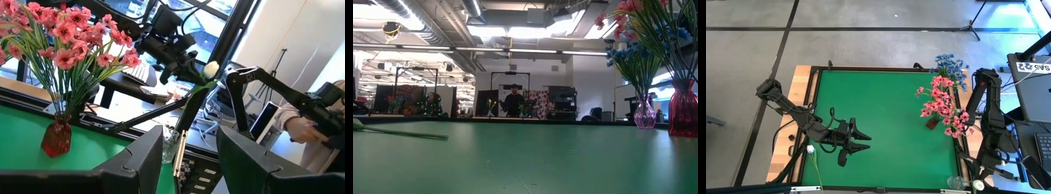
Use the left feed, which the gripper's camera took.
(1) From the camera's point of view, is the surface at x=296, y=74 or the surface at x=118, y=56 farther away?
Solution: The surface at x=296, y=74 is further away.
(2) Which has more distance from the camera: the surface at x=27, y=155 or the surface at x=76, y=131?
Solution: That would be the surface at x=76, y=131.
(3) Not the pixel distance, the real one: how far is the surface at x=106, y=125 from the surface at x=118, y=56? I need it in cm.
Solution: That's roughly 31.2 cm.
